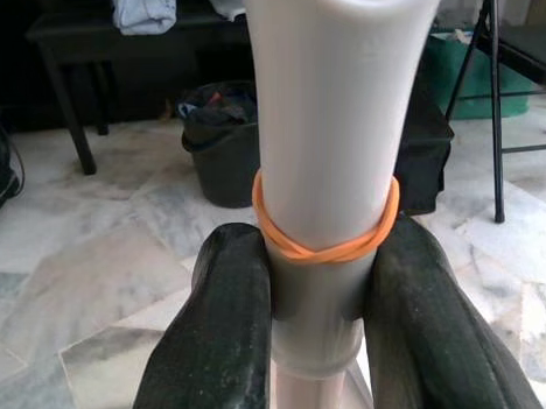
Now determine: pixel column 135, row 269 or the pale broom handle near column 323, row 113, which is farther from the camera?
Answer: pixel column 135, row 269
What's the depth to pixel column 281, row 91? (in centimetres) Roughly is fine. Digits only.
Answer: 6
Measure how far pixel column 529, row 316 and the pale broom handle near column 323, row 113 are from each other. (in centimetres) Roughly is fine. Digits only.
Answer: 111
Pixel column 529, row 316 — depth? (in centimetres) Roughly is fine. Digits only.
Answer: 100
